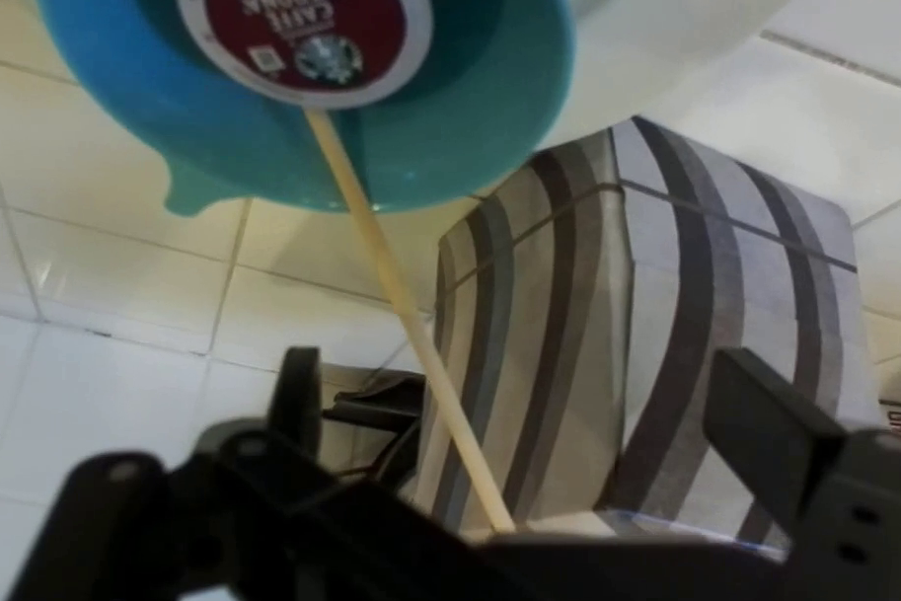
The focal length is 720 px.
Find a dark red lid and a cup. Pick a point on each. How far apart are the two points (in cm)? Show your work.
Dark red lid: pixel (309, 25), depth ~ 14.0 cm
Cup: pixel (462, 146), depth ~ 16.2 cm
Difference in the image plane ~ 3.7 cm
Depth difference = 16.2 - 14.0 = 2.2 cm
Total distance = sqrt(difference in the image plane**2 + depth difference**2) = sqrt(3.7**2 + 2.2**2) = 4.3 cm
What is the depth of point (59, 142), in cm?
29.1
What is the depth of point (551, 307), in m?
0.226
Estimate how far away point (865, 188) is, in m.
0.252
